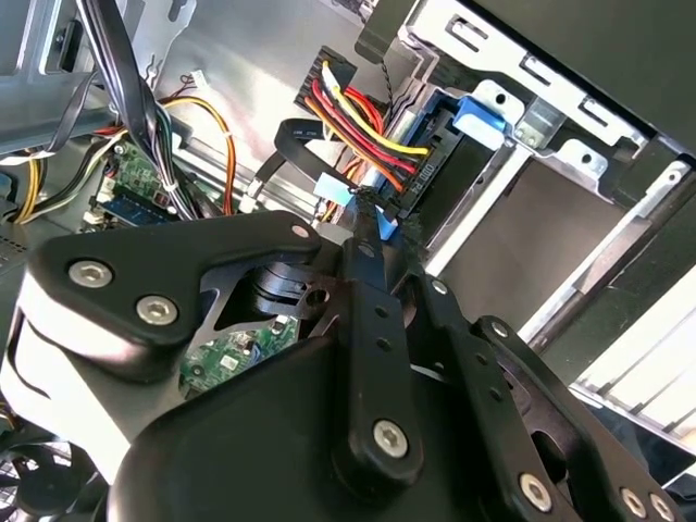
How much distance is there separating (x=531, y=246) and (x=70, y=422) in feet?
0.70

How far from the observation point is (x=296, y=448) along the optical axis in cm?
6.3

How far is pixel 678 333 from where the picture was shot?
346mm

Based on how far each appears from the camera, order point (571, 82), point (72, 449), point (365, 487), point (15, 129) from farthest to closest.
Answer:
point (72, 449)
point (15, 129)
point (571, 82)
point (365, 487)

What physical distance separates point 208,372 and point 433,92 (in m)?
0.31

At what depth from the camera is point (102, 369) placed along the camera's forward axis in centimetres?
6.7

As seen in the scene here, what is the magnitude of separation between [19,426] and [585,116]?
40.4 cm

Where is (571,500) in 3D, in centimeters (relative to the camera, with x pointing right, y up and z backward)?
(4.4, -4.7, -8.3)

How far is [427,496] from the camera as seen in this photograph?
0.07 m

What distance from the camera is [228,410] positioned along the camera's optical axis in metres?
0.06

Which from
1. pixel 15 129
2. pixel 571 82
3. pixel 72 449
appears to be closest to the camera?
pixel 571 82

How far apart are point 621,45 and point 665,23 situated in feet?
0.04

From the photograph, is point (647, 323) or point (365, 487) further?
point (647, 323)

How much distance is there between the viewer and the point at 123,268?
74mm

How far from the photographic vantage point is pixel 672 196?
0.14 metres

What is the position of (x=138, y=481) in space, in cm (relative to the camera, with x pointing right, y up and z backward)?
(-2.5, -2.7, -5.2)

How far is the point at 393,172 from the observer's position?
5.89 inches

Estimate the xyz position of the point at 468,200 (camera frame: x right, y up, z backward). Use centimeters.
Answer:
(4.5, 2.1, -15.8)

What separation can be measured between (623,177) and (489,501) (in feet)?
0.38

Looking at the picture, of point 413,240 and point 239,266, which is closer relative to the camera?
point 239,266

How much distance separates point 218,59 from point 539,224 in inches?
8.88

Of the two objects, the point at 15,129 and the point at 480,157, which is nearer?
the point at 480,157

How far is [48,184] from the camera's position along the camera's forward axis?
313mm
